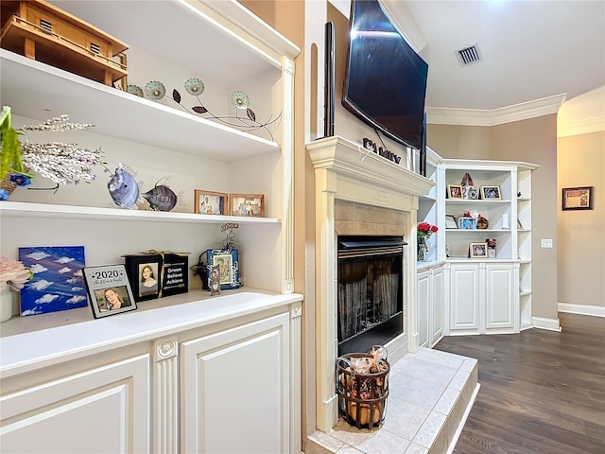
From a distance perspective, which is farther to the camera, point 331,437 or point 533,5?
point 533,5

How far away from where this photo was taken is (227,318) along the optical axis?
114 cm

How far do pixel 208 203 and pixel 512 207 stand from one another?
4.11m

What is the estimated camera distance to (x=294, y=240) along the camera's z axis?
1533 mm

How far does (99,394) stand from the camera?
847 millimetres

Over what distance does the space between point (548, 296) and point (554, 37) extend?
311 centimetres

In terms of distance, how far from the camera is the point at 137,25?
1.22 metres

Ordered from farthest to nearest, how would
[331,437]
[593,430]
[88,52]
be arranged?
[593,430]
[331,437]
[88,52]

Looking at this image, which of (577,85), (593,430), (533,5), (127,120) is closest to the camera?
(127,120)

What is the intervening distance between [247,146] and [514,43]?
3.03 m

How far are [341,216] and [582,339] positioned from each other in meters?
3.99

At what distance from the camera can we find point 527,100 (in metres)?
4.07

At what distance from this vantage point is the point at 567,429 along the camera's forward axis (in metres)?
1.98

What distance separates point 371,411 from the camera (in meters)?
1.57

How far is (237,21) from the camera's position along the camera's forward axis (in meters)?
1.29

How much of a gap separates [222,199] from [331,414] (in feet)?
4.06

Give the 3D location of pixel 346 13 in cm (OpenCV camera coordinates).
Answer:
(28, -135, 194)

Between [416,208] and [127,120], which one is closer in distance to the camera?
[127,120]

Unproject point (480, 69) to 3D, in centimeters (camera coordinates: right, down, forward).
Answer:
(195, -172, 334)

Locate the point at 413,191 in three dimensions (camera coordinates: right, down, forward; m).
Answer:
(0.89, -0.29, 2.46)

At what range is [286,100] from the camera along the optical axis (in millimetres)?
1510

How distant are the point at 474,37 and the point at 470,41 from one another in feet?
0.18

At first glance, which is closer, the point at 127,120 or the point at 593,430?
the point at 127,120
